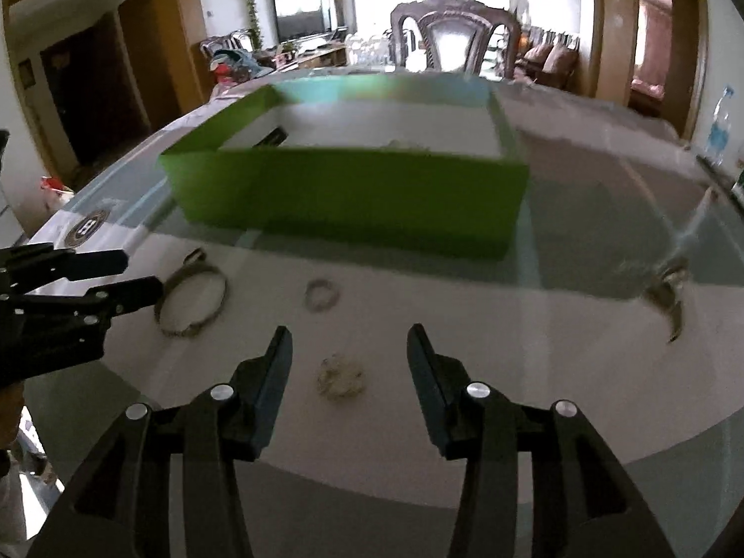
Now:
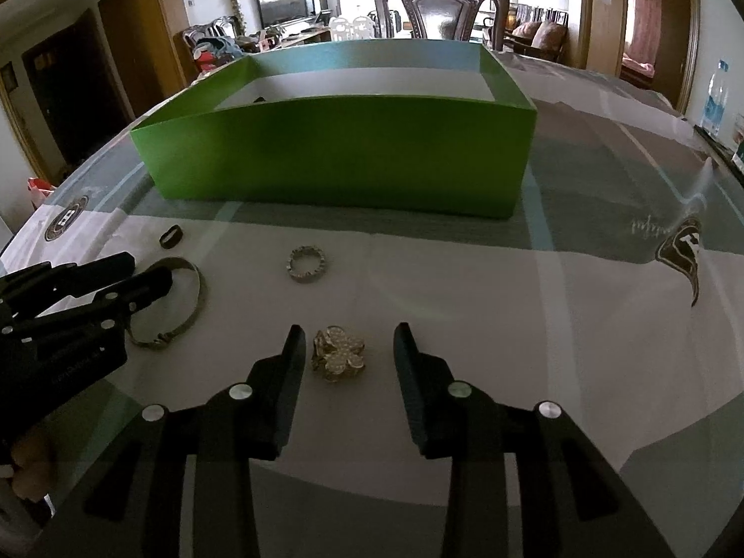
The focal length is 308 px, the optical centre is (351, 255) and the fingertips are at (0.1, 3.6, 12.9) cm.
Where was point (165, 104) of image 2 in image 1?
[185, 124]
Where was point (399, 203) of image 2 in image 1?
[404, 242]
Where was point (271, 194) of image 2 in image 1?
[287, 226]
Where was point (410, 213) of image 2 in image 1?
[413, 252]
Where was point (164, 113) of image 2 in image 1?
[187, 141]
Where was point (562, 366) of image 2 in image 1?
[537, 393]
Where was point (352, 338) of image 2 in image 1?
[357, 362]
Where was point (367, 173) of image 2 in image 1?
[377, 216]
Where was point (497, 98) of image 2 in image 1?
[499, 144]
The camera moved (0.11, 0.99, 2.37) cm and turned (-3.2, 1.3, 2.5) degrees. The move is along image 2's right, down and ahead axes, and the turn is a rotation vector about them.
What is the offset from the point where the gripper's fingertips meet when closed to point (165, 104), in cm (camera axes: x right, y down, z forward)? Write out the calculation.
In image 1: (185, 124)
Lens distortion: too large to triangulate
Depth ≈ 21.1 cm
Right of the camera ≈ -16.5 cm
Down from the camera ≈ -13.4 cm
Offset = (right, down, depth) − fingertips = (-16.5, -13.4, 21.1) − (0.1, 3.6, 12.9) = (-16.6, -17.0, 8.2) cm
Between the fingers? no
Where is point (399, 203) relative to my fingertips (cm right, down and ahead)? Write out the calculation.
In image 1: (404, 242)
Lens distortion: small
Without the rotation = (404, 242) rotated by (3.2, -1.3, -2.5) degrees = (396, 223)
Parallax in y = 223 − 203 = 20 px
Pixels from centre = 223 − 255 = -32 px
Depth = (focal length × move down − pixels from centre × move ahead) / parallax = (308 × 0.99 − (-32) × 2.37) / 20 = (304.92 − (-75.84)) / 20 = 380.76 / 20 = 19.0 cm
Right of the camera = (x − centre x) × depth / focal length = (399 − 351) × 19.0 / 308 = 3.0 cm
Down from the camera = (y − centre y) × depth / focal length = (203 − 255) × 19.0 / 308 = -3.2 cm
Offset = (right, down, depth) − fingertips = (3.0, -3.2, 19.0) − (0.1, 3.6, 12.9) = (2.9, -6.8, 6.1) cm
Between the fingers? no
